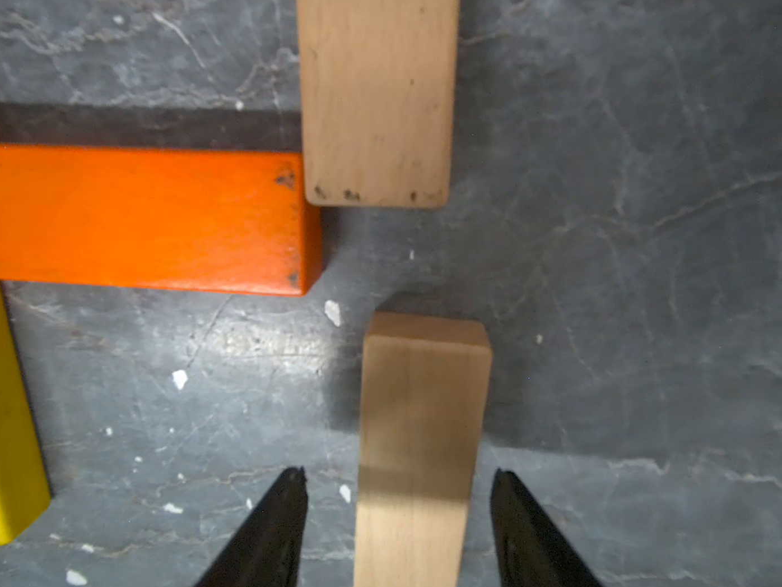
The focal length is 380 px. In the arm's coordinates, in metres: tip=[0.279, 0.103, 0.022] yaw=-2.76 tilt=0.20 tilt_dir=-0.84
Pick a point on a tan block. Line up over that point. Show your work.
Tan block: pixel (421, 430)
Where the gripper would land: (406, 487)
Gap right in the image ≈ 0.004 m
Gap up in the image ≈ 0.017 m
Image right, in the arm's axes = (cos(yaw), sin(yaw)) = (cos(-2.76), sin(-2.76)) = (-0.928, -0.372)
Image up, in the arm's axes = (-sin(yaw), cos(yaw)) = (0.372, -0.928)
Move = gap right × image right + gap up × image up = 0.004 × (-0.928, -0.372) + 0.017 × (0.372, -0.928) = (0.003, -0.017) m
Goal = tip + move = (0.279, 0.103) + (0.003, -0.017) = (0.282, 0.086) m
Length of the move = √(0.003² + (-0.017)²) = 0.017 m
Lined up already (within 0.02 m)? 0.017 < 0.02, so yes
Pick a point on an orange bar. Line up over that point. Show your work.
Orange bar: pixel (113, 220)
Where the gripper would land: (406, 487)
Gap right in the image ≈ -0.066 m
Gap up in the image ≈ 0.062 m
Image right, in the arm's axes = (cos(yaw), sin(yaw)) = (cos(-2.76), sin(-2.76)) = (-0.928, -0.372)
Image up, in the arm's axes = (-sin(yaw), cos(yaw)) = (0.372, -0.928)
Move = gap right × image right + gap up × image up = -0.066 × (-0.928, -0.372) + 0.062 × (0.372, -0.928) = (0.084, -0.033) m
Goal = tip + move = (0.279, 0.103) + (0.084, -0.033) = (0.363, 0.070) m
Length of the move = √(0.084² + (-0.033)²) = 0.090 m
Lined up already (within 0.02 m)? 0.090 ≥ 0.02, so no
